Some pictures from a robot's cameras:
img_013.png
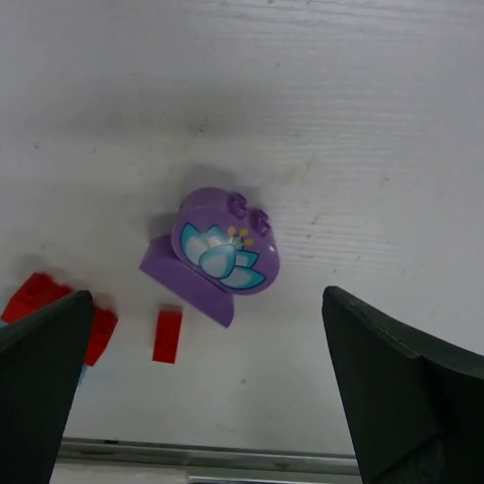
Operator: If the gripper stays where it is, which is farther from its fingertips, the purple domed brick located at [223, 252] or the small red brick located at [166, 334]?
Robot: small red brick
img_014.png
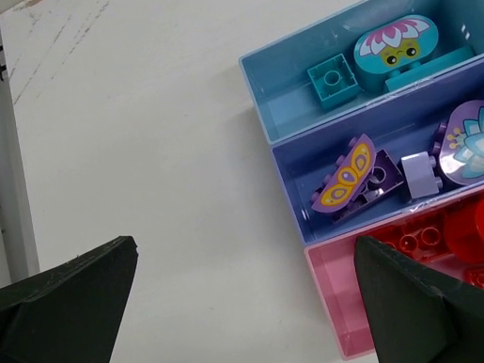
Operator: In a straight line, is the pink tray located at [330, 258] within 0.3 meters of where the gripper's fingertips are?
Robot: Yes.
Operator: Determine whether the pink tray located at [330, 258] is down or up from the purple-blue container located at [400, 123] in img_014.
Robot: down
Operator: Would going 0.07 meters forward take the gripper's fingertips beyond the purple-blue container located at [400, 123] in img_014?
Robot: No.
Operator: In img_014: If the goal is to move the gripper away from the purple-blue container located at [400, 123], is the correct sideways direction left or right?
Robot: left
